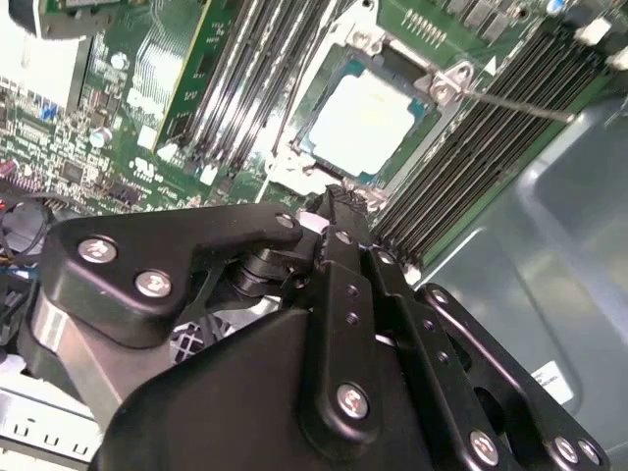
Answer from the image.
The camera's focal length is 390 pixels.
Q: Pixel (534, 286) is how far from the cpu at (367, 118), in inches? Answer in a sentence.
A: The distance separating the cpu at (367, 118) and pixel (534, 286) is roughly 4.4 inches.
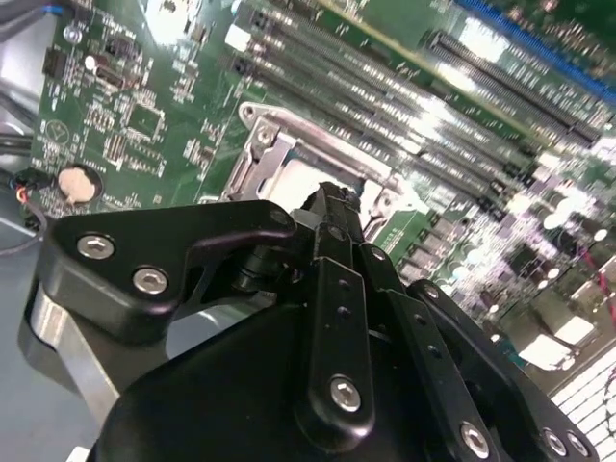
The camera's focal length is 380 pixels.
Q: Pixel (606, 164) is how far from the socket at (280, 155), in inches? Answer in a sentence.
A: The distance separating the socket at (280, 155) and pixel (606, 164) is roughly 6.3 inches.
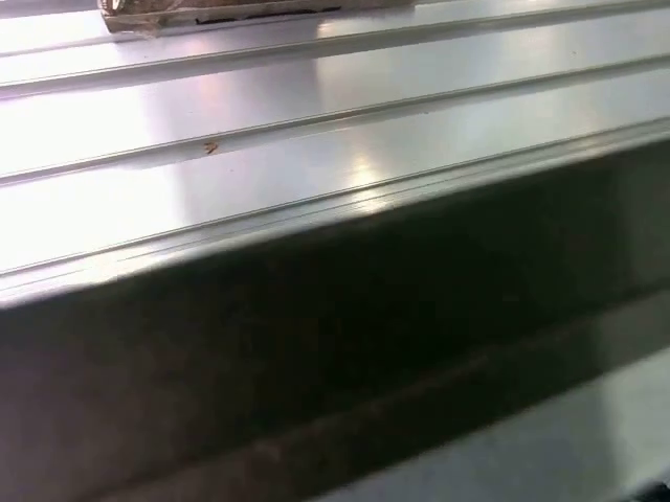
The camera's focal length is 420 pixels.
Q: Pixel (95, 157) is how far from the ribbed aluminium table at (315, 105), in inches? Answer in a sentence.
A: The distance separating the ribbed aluminium table at (315, 105) and pixel (95, 157) is roughly 4.1 inches.
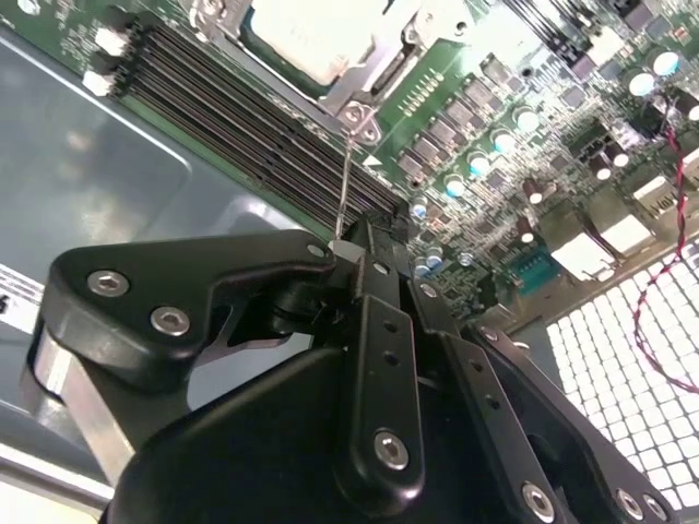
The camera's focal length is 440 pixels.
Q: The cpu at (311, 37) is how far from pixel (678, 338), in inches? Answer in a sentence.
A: The distance separating pixel (678, 338) and the cpu at (311, 37) is roughly 6.9 inches.
